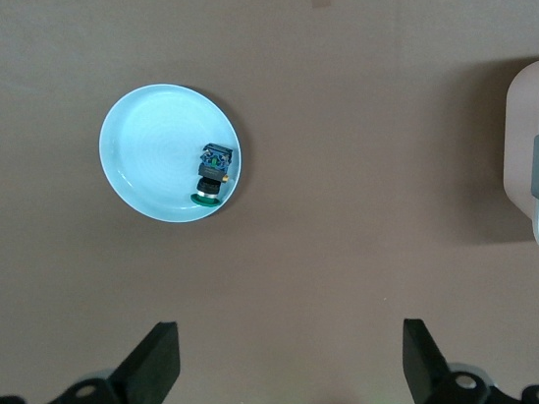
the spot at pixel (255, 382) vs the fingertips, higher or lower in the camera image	lower
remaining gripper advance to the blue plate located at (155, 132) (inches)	14
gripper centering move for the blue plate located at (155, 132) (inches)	8 left, then 4 up
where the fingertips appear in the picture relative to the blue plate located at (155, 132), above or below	below
